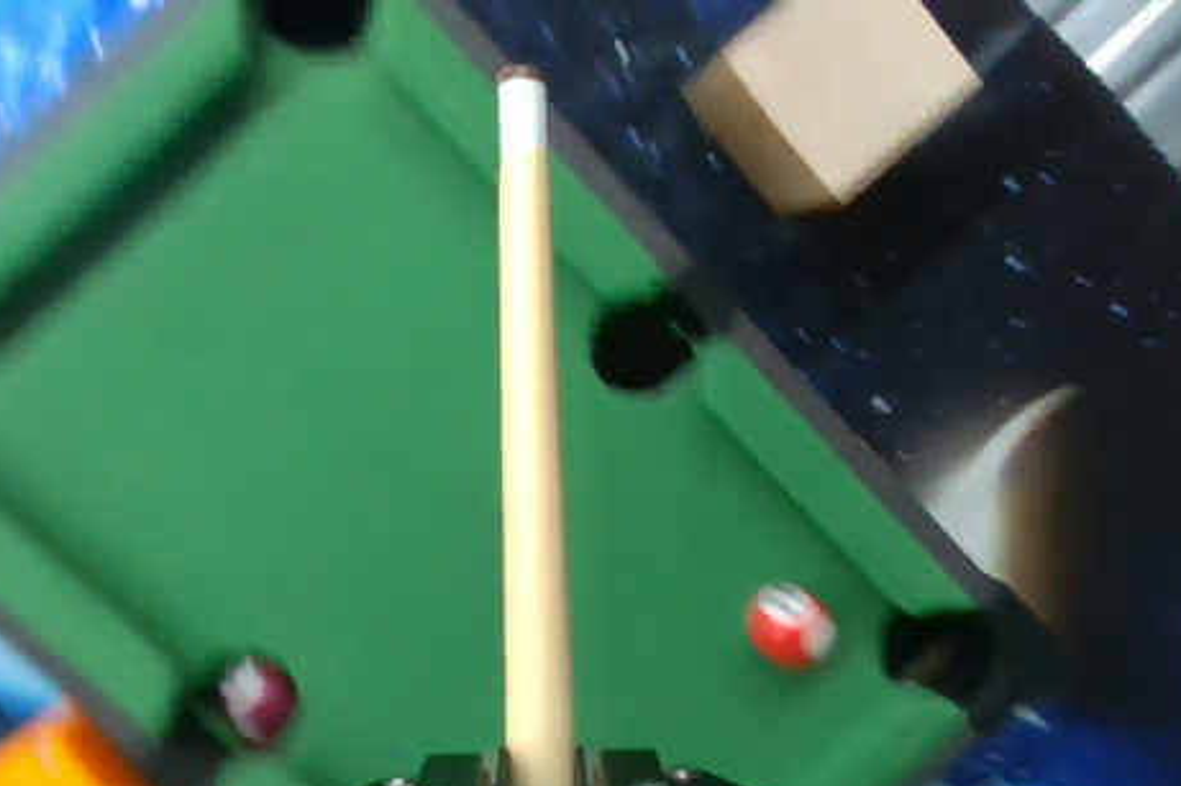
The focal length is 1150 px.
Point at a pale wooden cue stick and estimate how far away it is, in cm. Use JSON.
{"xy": [539, 705], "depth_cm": 16.4}
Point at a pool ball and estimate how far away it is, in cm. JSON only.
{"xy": [790, 625], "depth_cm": 37.2}
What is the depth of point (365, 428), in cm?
35.5
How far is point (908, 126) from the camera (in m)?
0.356
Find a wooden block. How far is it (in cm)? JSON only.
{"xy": [841, 78], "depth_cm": 35.3}
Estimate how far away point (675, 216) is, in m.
0.411
